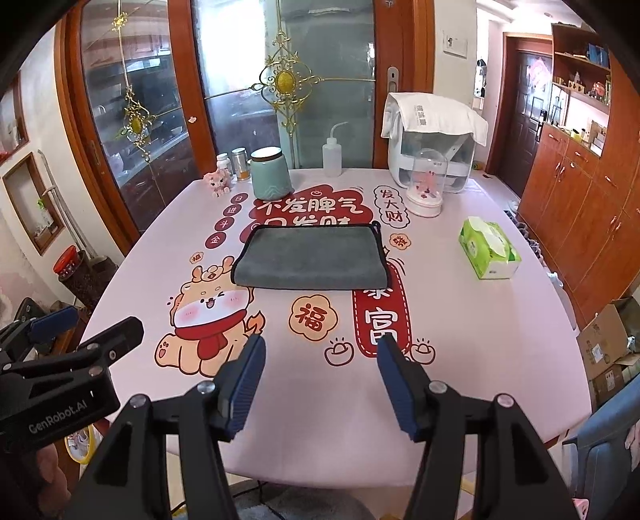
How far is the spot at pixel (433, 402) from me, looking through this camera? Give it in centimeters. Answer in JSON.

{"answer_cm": 7.2}

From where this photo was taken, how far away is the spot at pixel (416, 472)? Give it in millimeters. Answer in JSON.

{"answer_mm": 225}

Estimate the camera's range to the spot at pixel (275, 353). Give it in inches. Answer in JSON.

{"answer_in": 14.3}

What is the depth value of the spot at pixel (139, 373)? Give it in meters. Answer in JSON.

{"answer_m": 0.328}

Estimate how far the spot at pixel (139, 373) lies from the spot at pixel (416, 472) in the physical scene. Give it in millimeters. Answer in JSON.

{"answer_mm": 476}

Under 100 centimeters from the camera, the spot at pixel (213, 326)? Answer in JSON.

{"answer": true}

